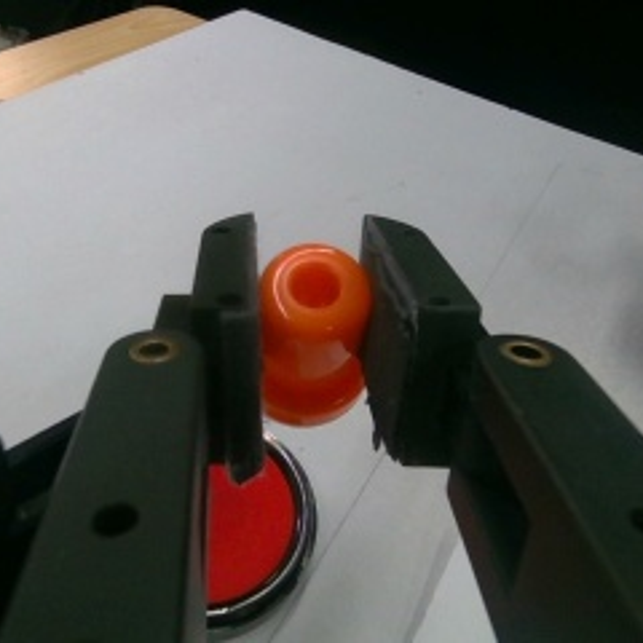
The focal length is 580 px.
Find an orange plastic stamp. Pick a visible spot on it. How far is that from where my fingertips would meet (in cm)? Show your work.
Where the fingertips would meet: at (293, 296), depth ~ 10.8 cm
Orange plastic stamp: at (312, 282), depth ~ 10.2 cm
Forward = object depth - fingertip depth = 10.2 - 10.8 = -0.6 cm
Right of the fingertips ~ 0.3 cm
Down from the fingertips ~ -0.2 cm
Distance = sqrt(forward**2 + right**2 + down**2) = sqrt((-0.6)**2 + 0.3**2 + (-0.2)**2) = 0.7 cm
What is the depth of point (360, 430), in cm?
21.5
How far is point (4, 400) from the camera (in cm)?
20.4
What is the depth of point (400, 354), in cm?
8.4
